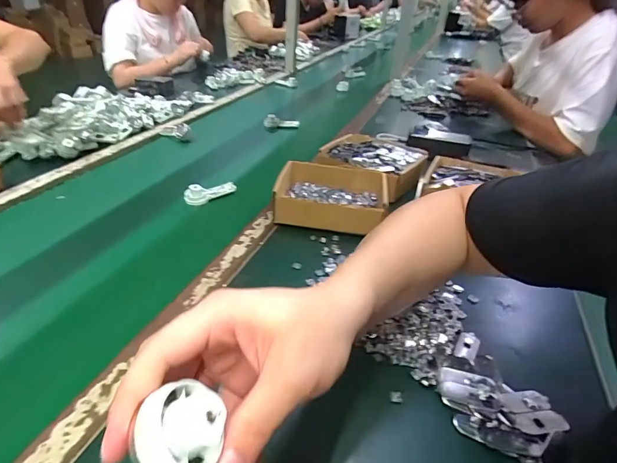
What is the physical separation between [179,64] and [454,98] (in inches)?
40.67

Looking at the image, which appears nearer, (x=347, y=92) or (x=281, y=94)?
(x=281, y=94)

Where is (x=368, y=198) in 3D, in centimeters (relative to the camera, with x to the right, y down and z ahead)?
(10.2, -5.7, 63.8)

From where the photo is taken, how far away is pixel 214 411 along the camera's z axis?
0.514 feet

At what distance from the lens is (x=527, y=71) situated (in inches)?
45.12

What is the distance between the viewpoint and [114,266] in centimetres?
47.8

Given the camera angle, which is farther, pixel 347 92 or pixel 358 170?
pixel 347 92

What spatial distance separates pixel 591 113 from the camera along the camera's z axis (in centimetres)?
94.2

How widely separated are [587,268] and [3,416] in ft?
1.70

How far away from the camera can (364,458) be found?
1.006 feet

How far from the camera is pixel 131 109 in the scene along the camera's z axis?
0.89 meters

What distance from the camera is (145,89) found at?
113.1cm

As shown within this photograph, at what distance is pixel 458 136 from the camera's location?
32.62 inches

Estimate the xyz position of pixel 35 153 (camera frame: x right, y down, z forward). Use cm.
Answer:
(-57.1, -16.4, 70.8)

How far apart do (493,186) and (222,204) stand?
16.90 inches

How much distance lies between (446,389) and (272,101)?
3.269 ft

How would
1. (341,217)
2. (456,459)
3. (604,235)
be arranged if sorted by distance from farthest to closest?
(341,217) > (456,459) > (604,235)

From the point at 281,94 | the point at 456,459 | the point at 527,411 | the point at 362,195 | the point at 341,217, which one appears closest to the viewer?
the point at 456,459

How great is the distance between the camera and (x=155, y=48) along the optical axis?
1350 mm

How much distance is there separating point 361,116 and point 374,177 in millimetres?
476

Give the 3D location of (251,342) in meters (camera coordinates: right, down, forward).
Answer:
(-0.031, 0.059, 0.192)

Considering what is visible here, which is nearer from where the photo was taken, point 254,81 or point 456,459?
point 456,459

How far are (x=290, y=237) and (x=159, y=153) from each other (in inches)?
18.18
